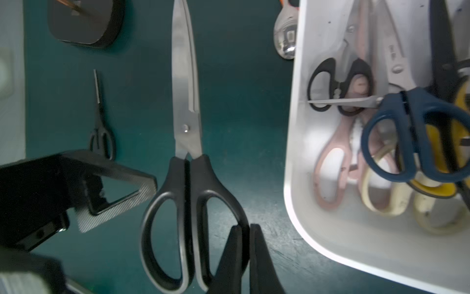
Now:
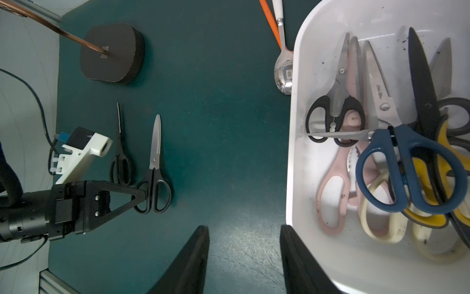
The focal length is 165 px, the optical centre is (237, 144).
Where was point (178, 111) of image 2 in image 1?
[165, 79]
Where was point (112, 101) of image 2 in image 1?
[88, 68]
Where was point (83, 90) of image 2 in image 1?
[54, 56]
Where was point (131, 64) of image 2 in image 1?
[109, 22]
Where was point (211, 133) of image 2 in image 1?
[202, 103]
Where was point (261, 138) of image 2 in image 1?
[257, 109]
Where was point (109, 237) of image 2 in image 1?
hidden
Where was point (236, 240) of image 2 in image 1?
[228, 216]
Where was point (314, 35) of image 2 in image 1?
out of view
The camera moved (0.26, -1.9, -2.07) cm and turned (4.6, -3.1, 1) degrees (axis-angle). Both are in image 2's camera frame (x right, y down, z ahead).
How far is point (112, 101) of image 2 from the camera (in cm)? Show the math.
Match in image 1: (88, 68)
Lens distortion: small, but non-square pixels can throw off triangulation
Depth by eye ≈ 39.1 cm
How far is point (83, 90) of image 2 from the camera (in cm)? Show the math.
Match in image 1: (54, 56)
Lens distortion: small, but non-square pixels can throw off triangulation
Depth by eye ≈ 44.6 cm
